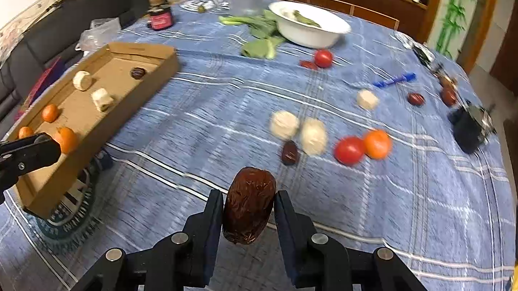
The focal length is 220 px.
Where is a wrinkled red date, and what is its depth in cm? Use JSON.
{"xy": [252, 189], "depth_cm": 10.7}
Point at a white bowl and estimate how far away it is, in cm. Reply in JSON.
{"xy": [302, 34], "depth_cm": 33.5}
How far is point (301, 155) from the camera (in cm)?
22.2
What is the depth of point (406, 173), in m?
0.199
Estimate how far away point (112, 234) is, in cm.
16.6
